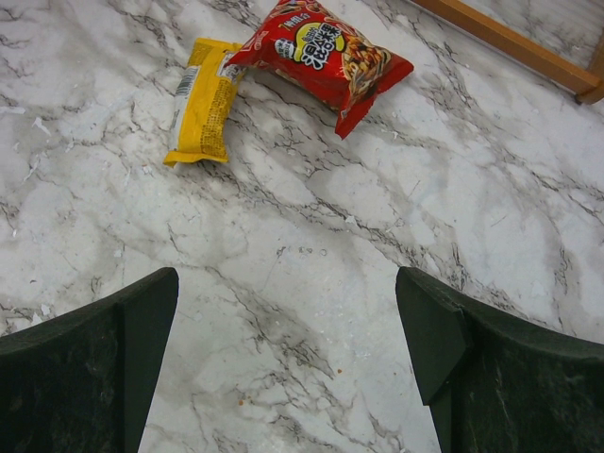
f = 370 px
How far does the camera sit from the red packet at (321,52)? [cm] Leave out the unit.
27.1
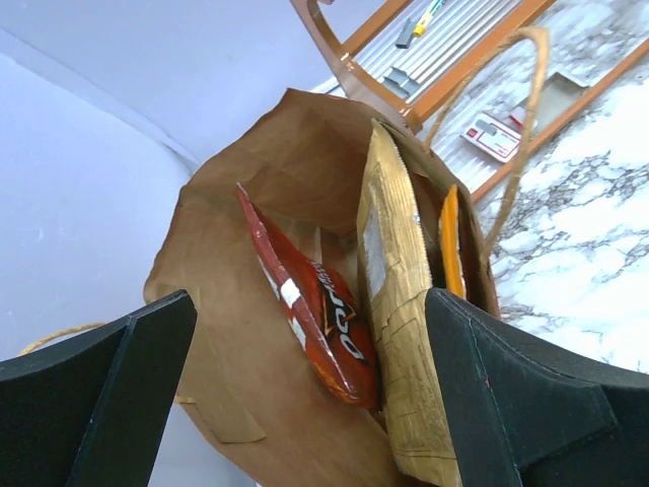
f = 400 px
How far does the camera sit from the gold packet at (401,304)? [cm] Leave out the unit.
22.8
